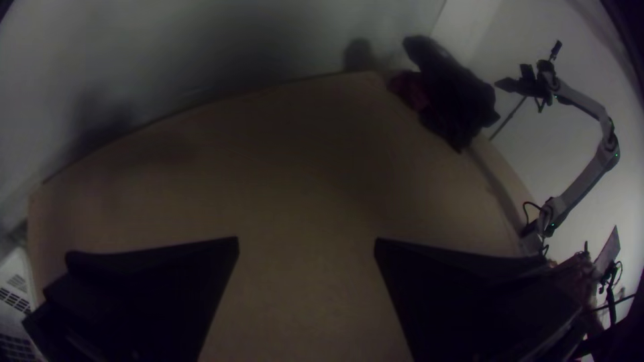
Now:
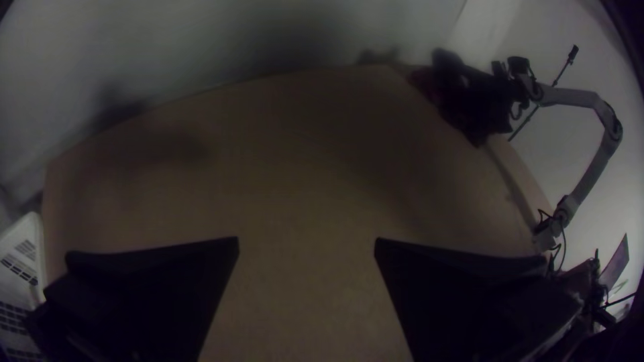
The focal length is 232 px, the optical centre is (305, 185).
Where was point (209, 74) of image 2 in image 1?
[183, 90]
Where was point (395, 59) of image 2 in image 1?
[374, 63]
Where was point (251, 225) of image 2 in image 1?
hidden
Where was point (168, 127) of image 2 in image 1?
[143, 153]
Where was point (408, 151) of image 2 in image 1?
[389, 164]
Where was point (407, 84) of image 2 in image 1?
[386, 89]
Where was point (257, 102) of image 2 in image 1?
[232, 122]
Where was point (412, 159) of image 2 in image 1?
[393, 172]
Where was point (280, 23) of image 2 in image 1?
[254, 34]
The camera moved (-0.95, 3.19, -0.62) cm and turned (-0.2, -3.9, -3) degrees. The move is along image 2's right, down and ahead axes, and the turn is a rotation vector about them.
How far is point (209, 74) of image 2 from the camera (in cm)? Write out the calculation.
Same point in image 1: (183, 90)
Lens distortion: too large to triangulate
Depth ≈ 49.6 cm
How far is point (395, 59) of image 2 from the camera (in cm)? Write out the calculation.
Same point in image 1: (374, 63)
Lens distortion: too large to triangulate
Depth ≈ 79.8 cm
